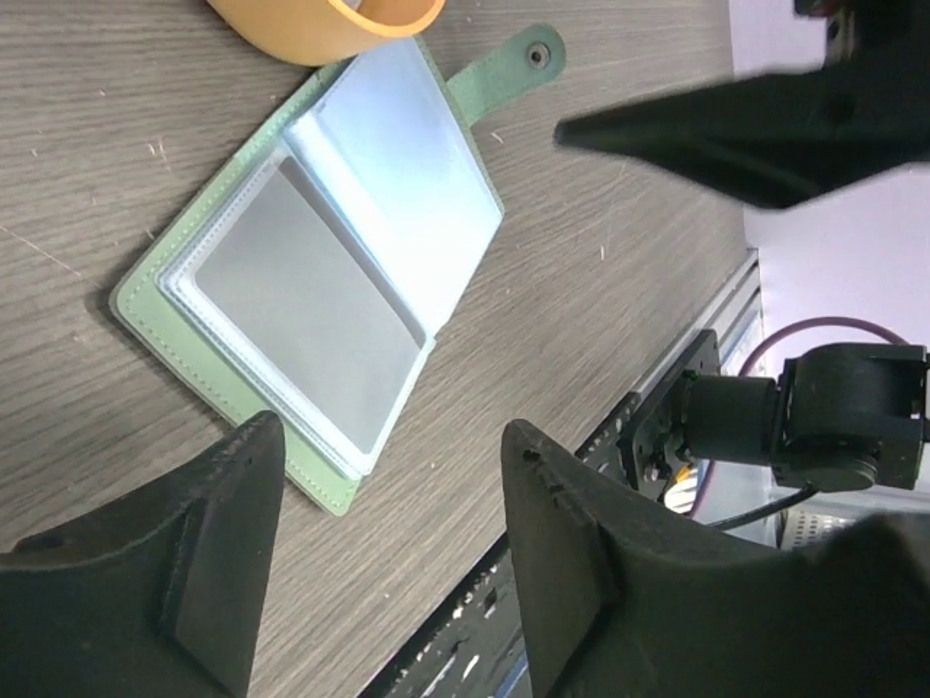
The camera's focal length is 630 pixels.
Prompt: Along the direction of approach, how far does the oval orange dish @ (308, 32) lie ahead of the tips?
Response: 9.0 centimetres

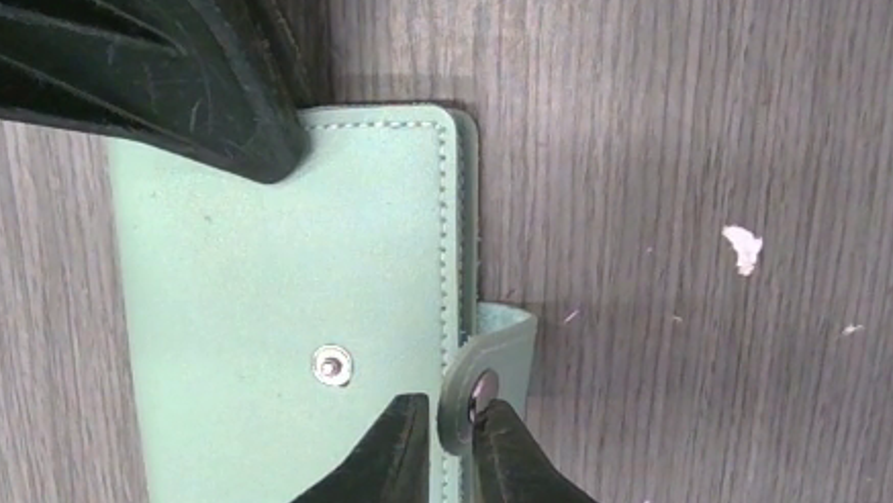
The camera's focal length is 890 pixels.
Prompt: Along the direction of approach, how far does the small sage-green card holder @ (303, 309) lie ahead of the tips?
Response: 3.6 centimetres

